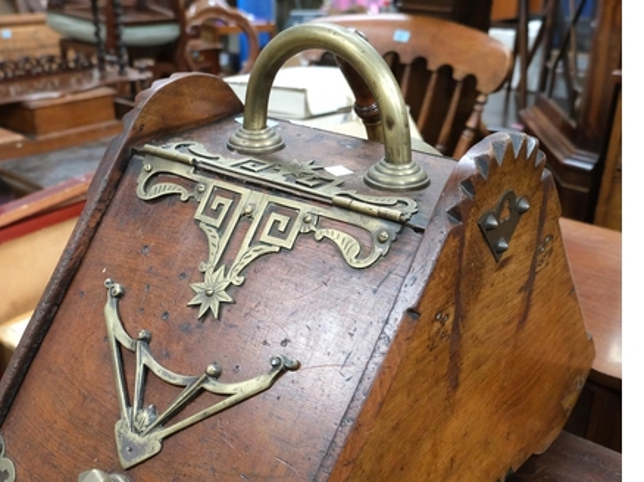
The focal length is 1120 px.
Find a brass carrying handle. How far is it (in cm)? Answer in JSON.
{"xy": [375, 81], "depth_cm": 86.3}
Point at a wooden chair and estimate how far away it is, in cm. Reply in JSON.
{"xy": [435, 72], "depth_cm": 162.7}
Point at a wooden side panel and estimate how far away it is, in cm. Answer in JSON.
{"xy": [435, 412], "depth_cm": 85.2}
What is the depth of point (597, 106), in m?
1.802
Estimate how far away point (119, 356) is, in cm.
93.6
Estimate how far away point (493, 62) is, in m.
1.552
